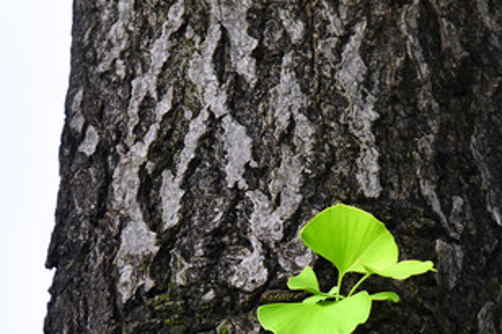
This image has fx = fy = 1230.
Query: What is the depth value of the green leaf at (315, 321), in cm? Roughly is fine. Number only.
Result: 63
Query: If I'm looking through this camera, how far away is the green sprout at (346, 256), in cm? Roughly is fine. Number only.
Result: 66
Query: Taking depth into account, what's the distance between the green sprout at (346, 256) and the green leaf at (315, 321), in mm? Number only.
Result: 47
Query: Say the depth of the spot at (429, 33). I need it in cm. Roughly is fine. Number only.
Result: 75
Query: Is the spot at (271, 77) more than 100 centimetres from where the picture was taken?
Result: nope
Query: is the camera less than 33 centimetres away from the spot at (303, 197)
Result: nope
